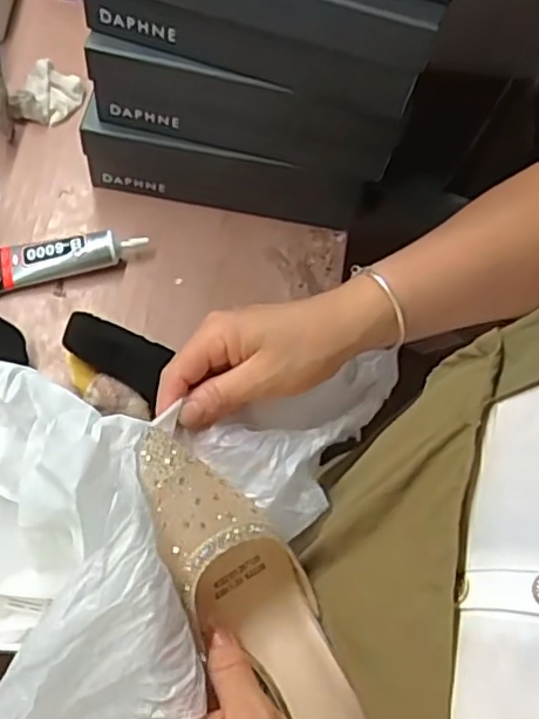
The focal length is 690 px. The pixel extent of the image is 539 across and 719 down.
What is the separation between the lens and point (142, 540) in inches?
12.47

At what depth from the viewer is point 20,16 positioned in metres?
0.851

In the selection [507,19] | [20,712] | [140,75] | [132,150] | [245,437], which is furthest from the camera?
[507,19]

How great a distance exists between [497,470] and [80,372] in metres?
0.457

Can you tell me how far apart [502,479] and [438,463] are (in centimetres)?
3.4

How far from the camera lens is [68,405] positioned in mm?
500

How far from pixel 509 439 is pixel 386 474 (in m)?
0.081

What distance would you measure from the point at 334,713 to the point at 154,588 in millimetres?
127

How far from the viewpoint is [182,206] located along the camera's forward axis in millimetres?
789

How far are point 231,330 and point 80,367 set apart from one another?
0.299m

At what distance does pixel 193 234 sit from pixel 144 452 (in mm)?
467

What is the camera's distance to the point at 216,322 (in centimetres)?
40.1

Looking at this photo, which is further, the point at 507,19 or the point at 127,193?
the point at 507,19

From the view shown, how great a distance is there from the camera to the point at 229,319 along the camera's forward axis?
402 mm

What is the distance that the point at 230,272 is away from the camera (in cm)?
76.5

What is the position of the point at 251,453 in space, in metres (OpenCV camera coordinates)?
(-0.013, 0.057, 0.406)

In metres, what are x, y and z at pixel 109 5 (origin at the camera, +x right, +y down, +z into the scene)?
(-0.141, -0.304, 0.595)

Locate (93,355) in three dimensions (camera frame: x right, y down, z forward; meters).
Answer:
(-0.169, -0.003, 0.634)

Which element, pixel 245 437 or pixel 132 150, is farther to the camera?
pixel 132 150

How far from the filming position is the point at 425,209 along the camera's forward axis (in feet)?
5.216

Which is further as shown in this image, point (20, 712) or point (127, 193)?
point (127, 193)

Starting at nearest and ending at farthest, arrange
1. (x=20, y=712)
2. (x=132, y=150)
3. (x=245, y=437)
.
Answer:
(x=20, y=712) → (x=245, y=437) → (x=132, y=150)

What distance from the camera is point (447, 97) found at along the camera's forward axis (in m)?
1.362
